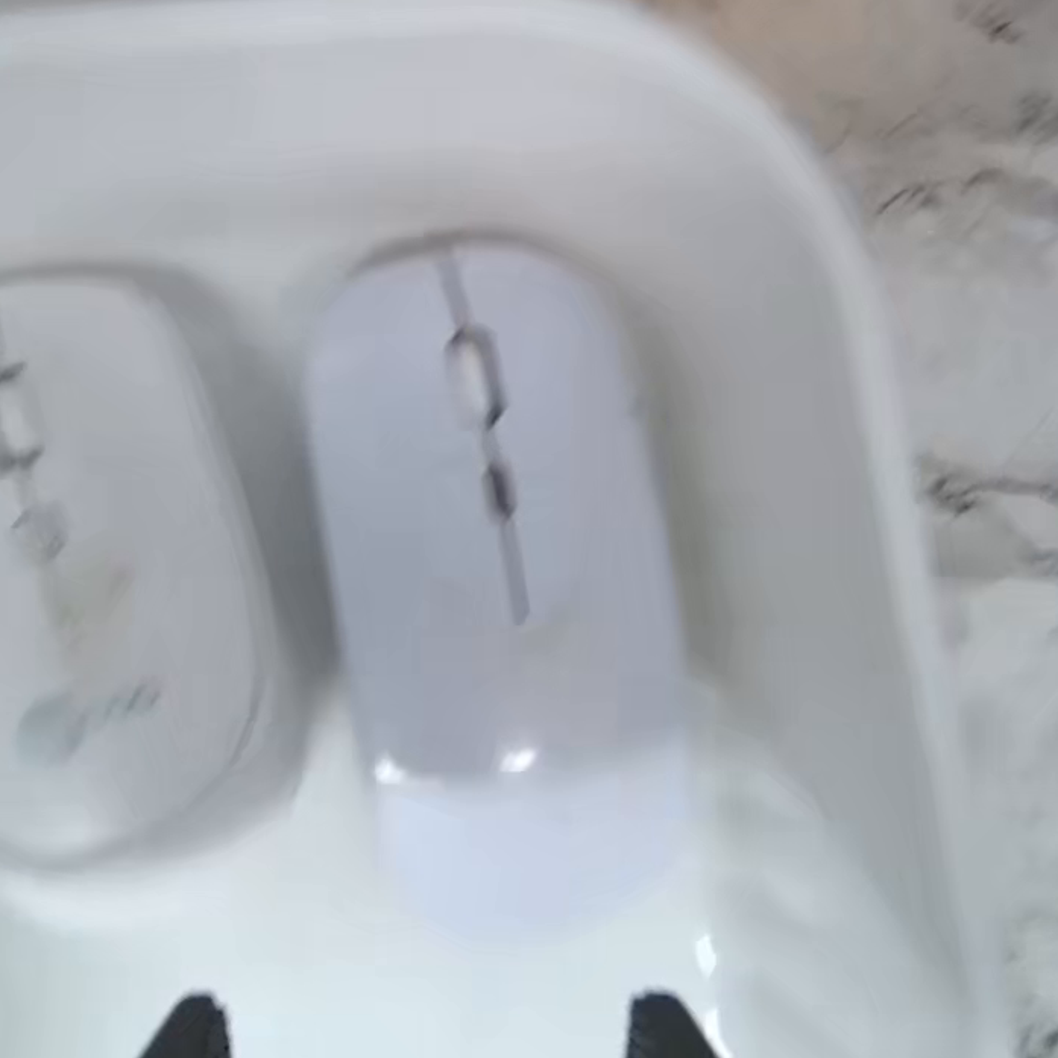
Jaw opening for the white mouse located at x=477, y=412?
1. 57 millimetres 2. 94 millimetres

1

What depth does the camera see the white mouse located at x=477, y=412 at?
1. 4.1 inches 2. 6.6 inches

2

